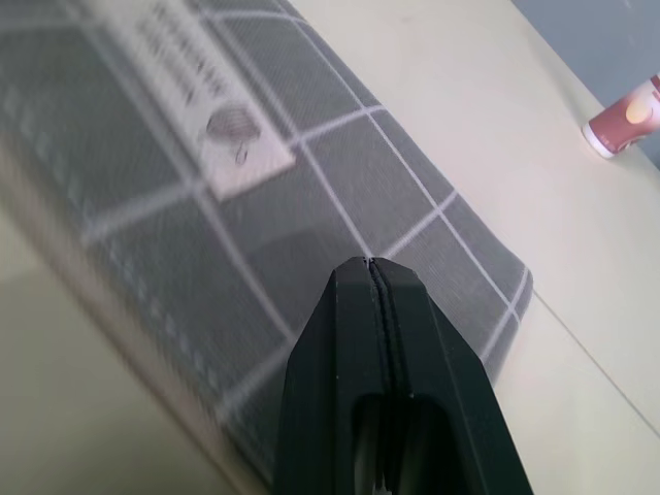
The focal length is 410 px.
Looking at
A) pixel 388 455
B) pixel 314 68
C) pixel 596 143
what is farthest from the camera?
pixel 596 143

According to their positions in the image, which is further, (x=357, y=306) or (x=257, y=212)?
(x=257, y=212)

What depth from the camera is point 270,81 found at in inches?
4.73

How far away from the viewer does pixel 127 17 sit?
0.099 m

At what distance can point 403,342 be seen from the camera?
63mm

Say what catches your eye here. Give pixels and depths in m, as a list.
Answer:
- small white label (201,98): 0.101 m

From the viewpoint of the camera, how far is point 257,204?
0.098 meters

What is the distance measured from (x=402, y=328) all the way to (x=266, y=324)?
0.033 meters

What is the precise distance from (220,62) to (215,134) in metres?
0.026

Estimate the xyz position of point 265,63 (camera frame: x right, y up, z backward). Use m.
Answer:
(-0.018, 0.056, -0.123)

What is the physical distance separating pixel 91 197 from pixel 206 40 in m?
0.059

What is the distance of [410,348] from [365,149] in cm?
8.6

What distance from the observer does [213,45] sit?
0.368 feet

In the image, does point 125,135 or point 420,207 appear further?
point 420,207

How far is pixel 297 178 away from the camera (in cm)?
11.0

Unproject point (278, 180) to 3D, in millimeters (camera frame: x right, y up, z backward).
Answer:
(-12, 17, -106)

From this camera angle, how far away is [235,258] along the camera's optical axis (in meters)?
0.089

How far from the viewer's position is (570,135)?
40.4cm
